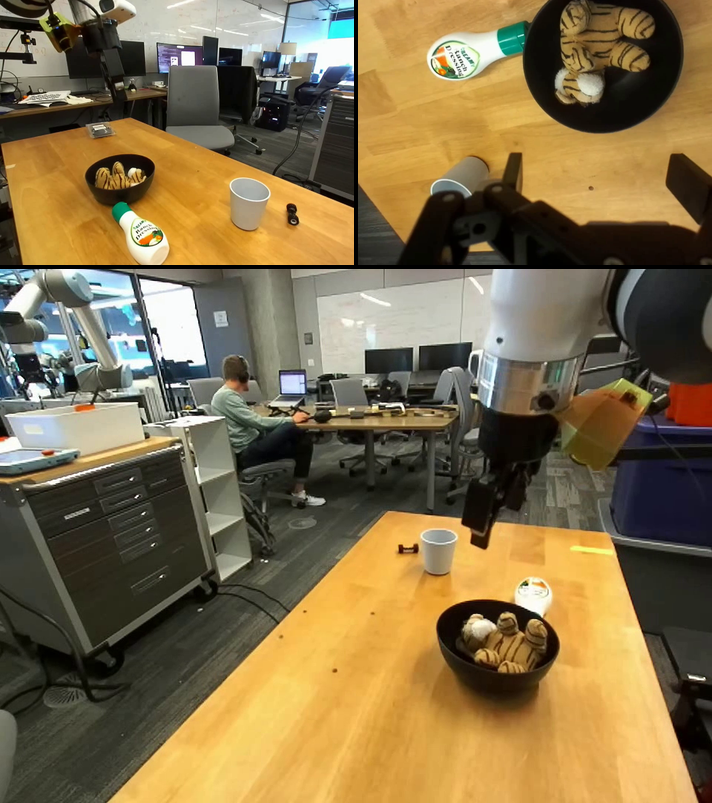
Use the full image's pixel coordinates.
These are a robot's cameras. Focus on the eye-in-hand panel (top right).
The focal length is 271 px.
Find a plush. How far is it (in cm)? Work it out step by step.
Location: (597, 40)
Edge pixels: (561, 50), (649, 58)
Apparent span = sqrt((649 - 561)^2 + (58 - 50)^2) = 88 px
True span: about 9.6 cm
Distance from the camera = focal length * true span / apparent span = 271 * 9.6 / 88 = 29.6 cm
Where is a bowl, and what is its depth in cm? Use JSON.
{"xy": [623, 111], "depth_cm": 34.3}
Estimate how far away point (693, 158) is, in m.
0.395
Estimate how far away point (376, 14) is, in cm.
40.0
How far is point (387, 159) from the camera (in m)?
0.555
